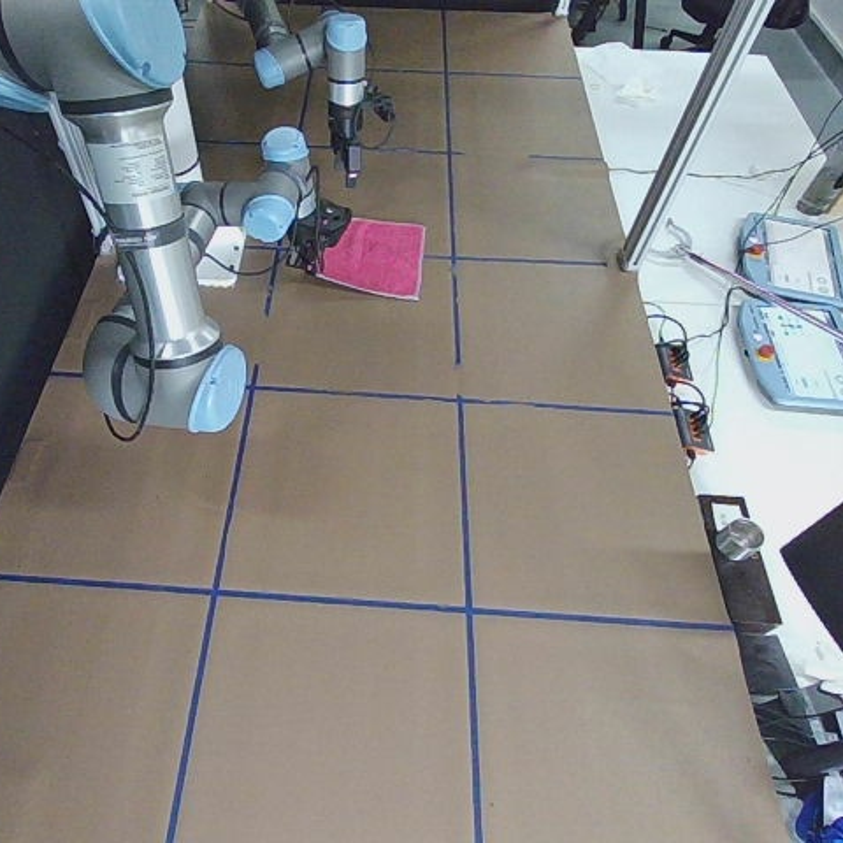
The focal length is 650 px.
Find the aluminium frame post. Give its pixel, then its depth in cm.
(685, 151), 119.1 cm
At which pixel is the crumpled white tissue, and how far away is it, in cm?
(640, 93), 203.1 cm
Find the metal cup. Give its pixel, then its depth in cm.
(738, 540), 108.0 cm
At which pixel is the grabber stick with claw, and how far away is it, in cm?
(687, 252), 162.2 cm
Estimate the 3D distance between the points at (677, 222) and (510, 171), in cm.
46.7
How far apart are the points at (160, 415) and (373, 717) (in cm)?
51.7
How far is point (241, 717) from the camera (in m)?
0.918
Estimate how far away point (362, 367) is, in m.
1.283
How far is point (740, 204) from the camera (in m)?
1.737
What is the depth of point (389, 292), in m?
1.397
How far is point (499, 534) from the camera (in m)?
1.079
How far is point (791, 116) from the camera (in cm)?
197.6
